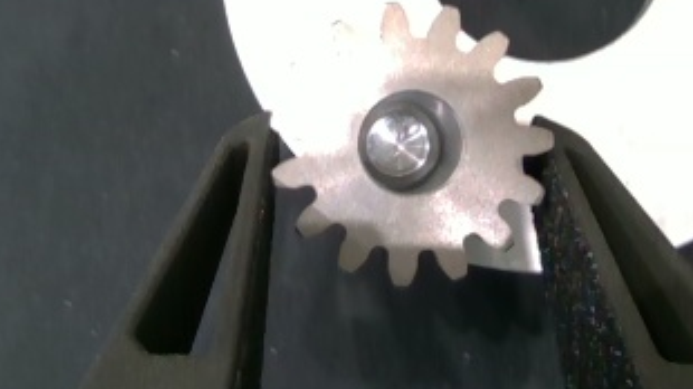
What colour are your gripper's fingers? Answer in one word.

Black

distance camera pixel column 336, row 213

103 mm

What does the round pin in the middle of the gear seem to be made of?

It seems to be made of shiny metal.

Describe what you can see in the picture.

A toothed gear with a round pin through its centre sits between two dark gripper fingers, with a bright white shape and a dark surface behind it.

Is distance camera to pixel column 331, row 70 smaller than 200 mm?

Yes

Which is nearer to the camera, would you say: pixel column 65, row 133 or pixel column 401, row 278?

Pixel column 401, row 278

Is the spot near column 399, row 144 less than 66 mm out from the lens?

No

